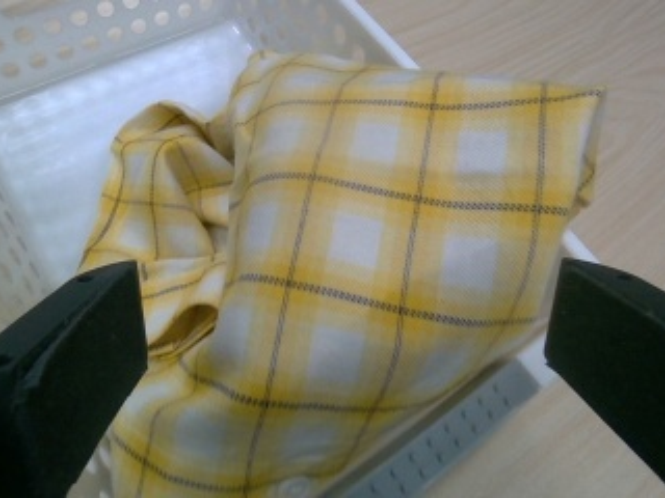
Any idea how far the yellow plaid cloth at column 360, row 258 is from the point at column 557, row 206?
A. 5.0 centimetres
B. 3.1 centimetres
Answer:
A
What is the distance between the point at column 44, row 54 and the point at column 59, row 54, measured point to point in centimeters?
Answer:
0.7 centimetres
Does the yellow plaid cloth at column 360, row 258 appear closer to the camera than the point at column 59, row 54 in this picture?
A. Yes
B. No
Answer:
A
The point at column 44, row 54 — depth?
A. 12.3 centimetres
B. 74.3 centimetres
C. 40.8 centimetres
D. 22.4 centimetres
Answer:
D
Say the depth of the point at column 3, row 154.
A. 46.9 centimetres
B. 21.2 centimetres
C. 14.3 centimetres
D. 31.6 centimetres
Answer:
B
